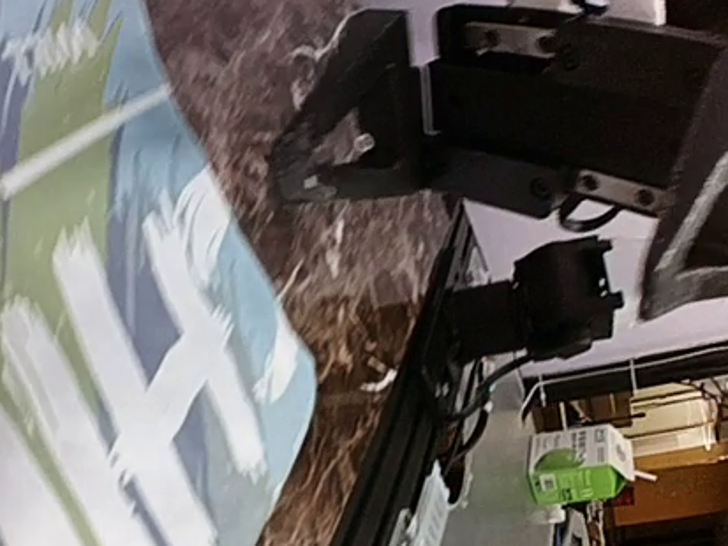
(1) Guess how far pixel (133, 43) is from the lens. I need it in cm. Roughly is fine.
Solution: 20 cm
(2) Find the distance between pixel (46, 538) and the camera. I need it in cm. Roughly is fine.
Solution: 12 cm
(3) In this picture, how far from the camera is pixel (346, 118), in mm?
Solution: 178 mm
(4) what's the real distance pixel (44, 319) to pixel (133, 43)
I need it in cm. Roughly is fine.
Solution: 11 cm
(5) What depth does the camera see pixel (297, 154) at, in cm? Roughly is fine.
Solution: 16 cm
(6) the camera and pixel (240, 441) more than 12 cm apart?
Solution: Yep
